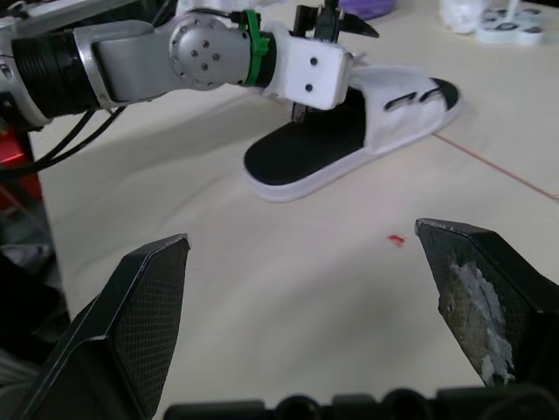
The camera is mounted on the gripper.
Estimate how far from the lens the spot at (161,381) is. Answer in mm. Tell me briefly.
Roughly 76 mm.
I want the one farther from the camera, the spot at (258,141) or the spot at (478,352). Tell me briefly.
The spot at (258,141) is farther.
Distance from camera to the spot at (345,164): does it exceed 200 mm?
Yes.
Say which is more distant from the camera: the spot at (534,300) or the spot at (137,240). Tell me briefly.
The spot at (137,240) is farther.
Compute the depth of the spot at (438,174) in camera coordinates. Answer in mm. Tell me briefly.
It's roughly 300 mm from the lens.
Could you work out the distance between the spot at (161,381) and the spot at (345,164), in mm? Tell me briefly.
Straight line: 266 mm.
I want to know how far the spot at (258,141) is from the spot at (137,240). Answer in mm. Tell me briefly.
Estimated: 149 mm.
